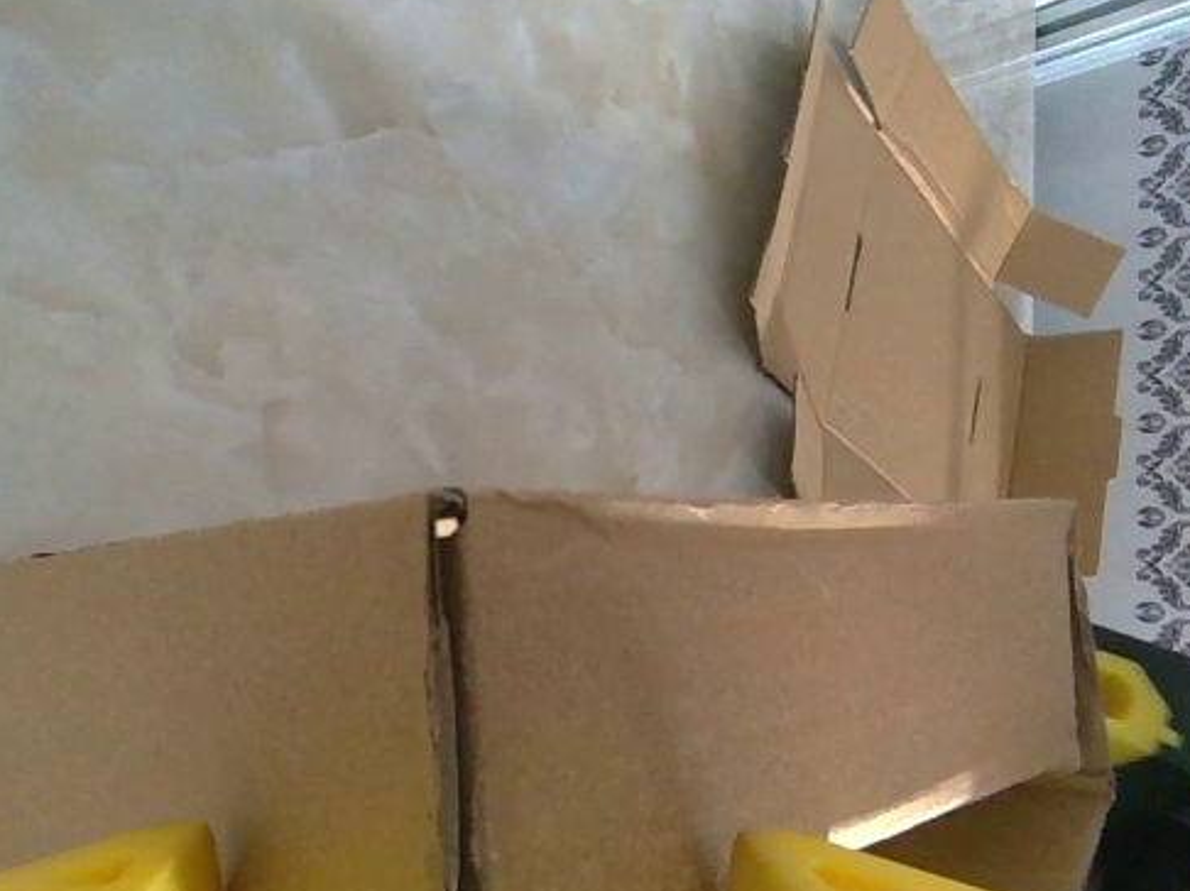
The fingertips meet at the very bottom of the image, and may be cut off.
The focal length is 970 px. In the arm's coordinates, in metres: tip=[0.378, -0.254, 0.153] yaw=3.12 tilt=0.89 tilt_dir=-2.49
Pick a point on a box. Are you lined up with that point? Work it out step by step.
Box: pixel (473, 735)
Spot straight below the gripper: (474, 876)
Error right in the image ≈ -0.012 m
Error up in the image ≈ 0.017 m
Image right, in the arm's axes = (cos(yaw), sin(yaw)) = (cos(3.12), sin(3.12)) = (-1.000, 0.022)
Image up, in the arm's axes = (-sin(yaw), cos(yaw)) = (-0.022, -1.000)
Move = error right · image right + error up · image up = -0.012 · (-1.000, 0.022) + 0.017 · (-0.022, -1.000) = (0.012, -0.017) m
Target = tip + move = (0.378, -0.254) + (0.012, -0.017) = (0.390, -0.271) m
Length of the move = √(0.012² + (-0.017)²) = 0.021 m
Lined up (within 0.02 m)? 0.021 ≥ 0.02, so no
